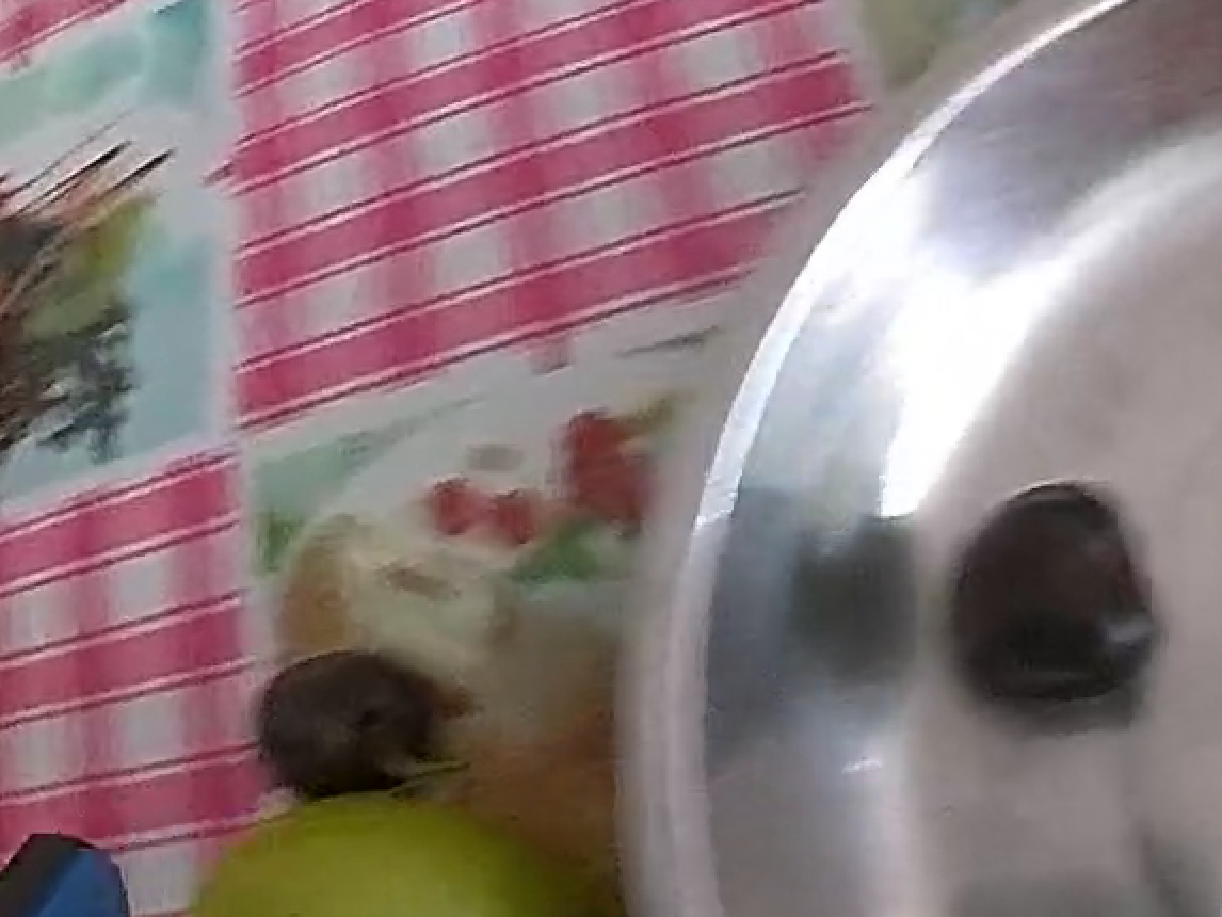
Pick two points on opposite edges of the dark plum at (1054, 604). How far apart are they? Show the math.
Physical span ≈ 2.7 cm
Opposite edges: (948, 622), (1150, 588)
Apparent span = √((1150 - 948)² + (622 - 588)²) = 205 px
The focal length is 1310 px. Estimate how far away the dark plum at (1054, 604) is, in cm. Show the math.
Distance from the camera = focal length · physical span / apparent span = 1310 · 2.7 / 205 = 17.3 cm
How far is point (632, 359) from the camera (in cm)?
21.1
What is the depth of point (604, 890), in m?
0.182
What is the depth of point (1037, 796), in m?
0.170
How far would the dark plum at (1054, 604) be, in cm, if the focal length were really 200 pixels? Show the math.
Distance from the camera = focal length · physical span / apparent span = 200 · 2.7 / 205 = 2.6 cm
